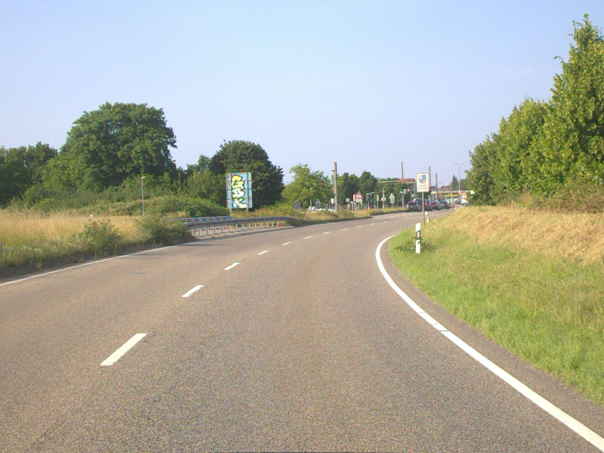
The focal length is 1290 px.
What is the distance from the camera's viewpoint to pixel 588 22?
3947 centimetres

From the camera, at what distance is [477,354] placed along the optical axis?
1331 cm

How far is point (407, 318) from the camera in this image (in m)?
17.6

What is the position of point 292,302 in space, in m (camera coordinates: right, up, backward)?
(-0.15, -1.16, -19.93)

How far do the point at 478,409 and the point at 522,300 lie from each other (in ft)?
28.0

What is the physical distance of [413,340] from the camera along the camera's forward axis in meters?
14.7

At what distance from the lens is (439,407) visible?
9795mm

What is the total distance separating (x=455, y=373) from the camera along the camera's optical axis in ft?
38.5

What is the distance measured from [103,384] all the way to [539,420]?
3665mm

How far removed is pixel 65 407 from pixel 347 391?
2343 mm

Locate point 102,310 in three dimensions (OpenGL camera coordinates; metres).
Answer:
(-2.81, -1.16, -18.13)

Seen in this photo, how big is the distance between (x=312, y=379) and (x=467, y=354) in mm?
2534

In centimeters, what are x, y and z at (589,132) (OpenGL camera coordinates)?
(857, 278, -3871)

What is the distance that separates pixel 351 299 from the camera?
20.5 m

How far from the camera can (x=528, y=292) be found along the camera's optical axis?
1858cm

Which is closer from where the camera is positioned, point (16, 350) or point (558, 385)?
point (558, 385)

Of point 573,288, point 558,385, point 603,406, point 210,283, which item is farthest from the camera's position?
point 210,283

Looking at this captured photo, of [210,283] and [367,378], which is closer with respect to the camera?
[367,378]

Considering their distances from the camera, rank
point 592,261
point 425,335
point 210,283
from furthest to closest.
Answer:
point 210,283 > point 592,261 > point 425,335

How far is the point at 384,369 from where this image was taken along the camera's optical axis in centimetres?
1208

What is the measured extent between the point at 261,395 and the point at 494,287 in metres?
10.2

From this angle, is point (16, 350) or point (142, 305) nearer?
point (16, 350)

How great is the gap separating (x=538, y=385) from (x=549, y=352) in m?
1.52
